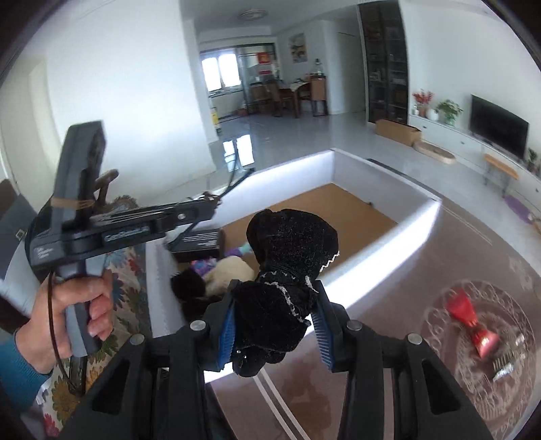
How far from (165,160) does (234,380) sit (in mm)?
2007

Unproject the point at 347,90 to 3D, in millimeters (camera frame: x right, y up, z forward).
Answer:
(1626, 3116, 3591)

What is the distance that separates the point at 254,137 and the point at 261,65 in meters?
3.103

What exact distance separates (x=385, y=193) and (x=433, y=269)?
0.645ft

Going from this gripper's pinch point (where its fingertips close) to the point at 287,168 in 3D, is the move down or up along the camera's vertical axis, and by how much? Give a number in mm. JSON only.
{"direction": "up", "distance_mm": 179}

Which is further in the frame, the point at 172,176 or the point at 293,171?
the point at 172,176

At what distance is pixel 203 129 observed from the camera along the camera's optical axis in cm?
177.6

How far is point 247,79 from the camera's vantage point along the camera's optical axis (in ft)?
14.258

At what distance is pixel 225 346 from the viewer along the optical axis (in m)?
0.076

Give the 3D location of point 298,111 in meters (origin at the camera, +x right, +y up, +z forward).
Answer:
(0.527, 2.563, 3.885)

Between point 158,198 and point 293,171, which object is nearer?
point 293,171

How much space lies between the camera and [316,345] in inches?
9.82

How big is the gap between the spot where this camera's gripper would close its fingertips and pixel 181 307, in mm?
210

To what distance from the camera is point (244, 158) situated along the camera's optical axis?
2.389m

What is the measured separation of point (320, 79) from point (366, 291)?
4594 mm

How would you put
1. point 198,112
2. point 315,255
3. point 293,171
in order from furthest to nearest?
point 198,112 → point 293,171 → point 315,255

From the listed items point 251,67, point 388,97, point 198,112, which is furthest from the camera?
point 251,67

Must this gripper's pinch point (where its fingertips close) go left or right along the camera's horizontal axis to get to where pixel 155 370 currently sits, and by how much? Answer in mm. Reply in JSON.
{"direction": "left", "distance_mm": 48}

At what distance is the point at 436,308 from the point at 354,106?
16.239 feet

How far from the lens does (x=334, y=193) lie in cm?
51.2

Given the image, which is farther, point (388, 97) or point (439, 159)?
point (388, 97)

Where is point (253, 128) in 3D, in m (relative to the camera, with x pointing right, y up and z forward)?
(-0.388, 1.969, 3.596)

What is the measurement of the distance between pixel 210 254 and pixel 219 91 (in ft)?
18.023

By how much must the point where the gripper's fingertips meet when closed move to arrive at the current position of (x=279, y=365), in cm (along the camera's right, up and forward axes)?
(0.7, -14.2, 10.7)

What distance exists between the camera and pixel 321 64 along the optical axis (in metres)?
3.274

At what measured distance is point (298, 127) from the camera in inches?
127.74

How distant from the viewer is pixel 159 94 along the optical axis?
1313 mm
